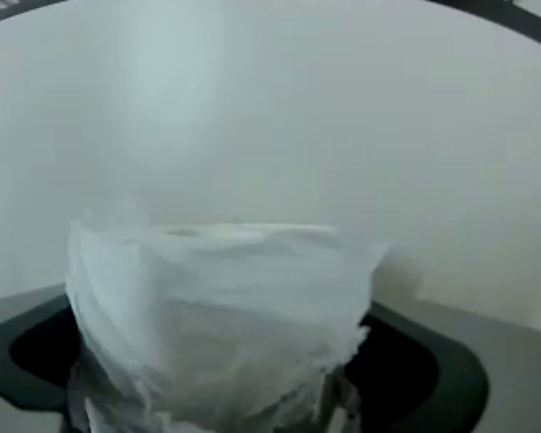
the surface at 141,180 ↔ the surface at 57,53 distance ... 6.1 inches.
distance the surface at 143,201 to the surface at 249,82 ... 4.1 inches.
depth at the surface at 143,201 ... 6.0 inches.
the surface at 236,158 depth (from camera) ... 5.3 inches.
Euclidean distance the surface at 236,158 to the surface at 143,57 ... 3.8 inches.
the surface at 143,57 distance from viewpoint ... 5.1 inches.
